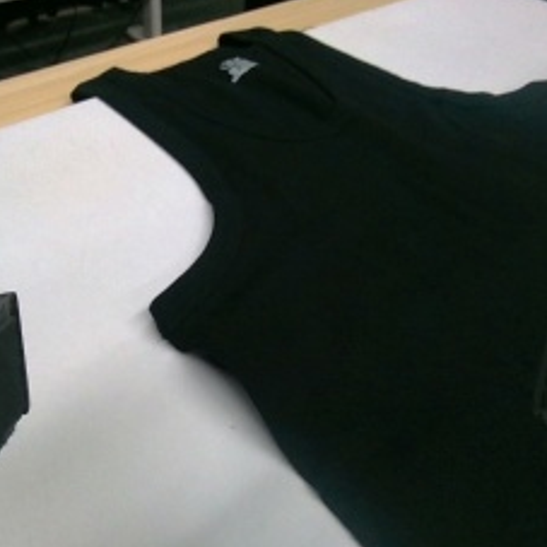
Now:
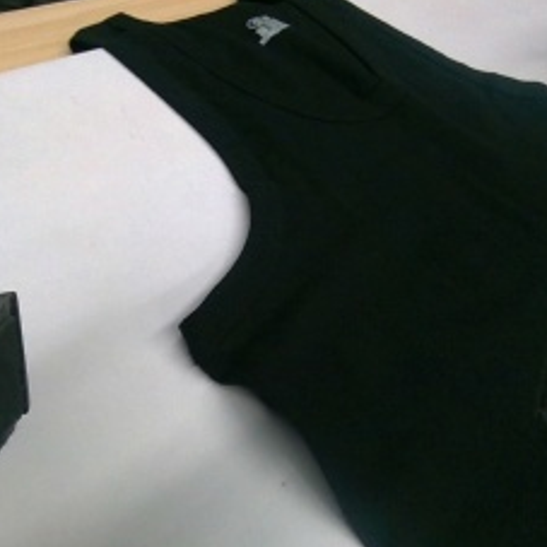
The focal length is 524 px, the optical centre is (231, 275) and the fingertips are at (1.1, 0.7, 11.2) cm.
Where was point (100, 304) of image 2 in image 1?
[87, 297]
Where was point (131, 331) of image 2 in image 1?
[112, 316]
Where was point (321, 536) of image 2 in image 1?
[263, 466]
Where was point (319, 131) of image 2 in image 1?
[278, 149]
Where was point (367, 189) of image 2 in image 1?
[318, 193]
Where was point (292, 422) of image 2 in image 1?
[240, 379]
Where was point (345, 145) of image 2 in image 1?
[301, 159]
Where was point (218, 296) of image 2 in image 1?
[182, 284]
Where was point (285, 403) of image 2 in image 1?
[235, 363]
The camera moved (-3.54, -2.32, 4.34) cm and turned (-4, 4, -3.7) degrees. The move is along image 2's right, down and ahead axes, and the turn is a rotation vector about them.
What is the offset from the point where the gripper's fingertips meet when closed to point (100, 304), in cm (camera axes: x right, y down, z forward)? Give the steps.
Same point in image 1: (87, 297)
Lens distortion: small
Without the rotation = (87, 297) rotated by (4, -4, 3.7) degrees = (47, 250)
Parallax in y = 250 - 304 = -54 px
Pixels from centre = 250 - 275 = -25 px
Depth = (focal length · move down - pixels from centre · move ahead) / parallax = (524 · (-2.32) - (-25) · 4.34) / (-54) = (-1215.68 - (-108.5)) / (-54) = -1107.18 / (-54) = 20.5 cm
Right of the camera = (x - centre x) · depth / focal length = (100 - 231) · 20.5 / 524 = -5.1 cm
Down from the camera = (y - centre y) · depth / focal length = (304 - 275) · 20.5 / 524 = 1.1 cm
From the fingertips = (right, down, depth) - fingertips = (-5.1, 1.1, 20.5) - (1.1, 0.7, 11.2) = (-6.2, 0.4, 9.3) cm
If I closed now, would that point be between the fingertips? no
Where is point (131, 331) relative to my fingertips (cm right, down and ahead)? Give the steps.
Same point in image 1: (112, 316)
Lens distortion: small
Without the rotation = (112, 316) rotated by (4, -4, 3.7) degrees = (72, 271)
Parallax in y = 271 - 331 = -60 px
Pixels from centre = 271 - 275 = -4 px
Depth = (focal length · move down - pixels from centre · move ahead) / parallax = (524 · (-2.32) - (-4) · 4.34) / (-60) = (-1215.68 - (-17.36)) / (-60) = -1198.32 / (-60) = 20.0 cm
Right of the camera = (x - centre x) · depth / focal length = (131 - 231) · 20.0 / 524 = -3.8 cm
Down from the camera = (y - centre y) · depth / focal length = (331 - 275) · 20.0 / 524 = 2.1 cm
From the fingertips = (right, down, depth) - fingertips = (-3.8, 2.1, 20.0) - (1.1, 0.7, 11.2) = (-4.9, 1.4, 8.8) cm
If I closed now, would that point be between the fingertips? no
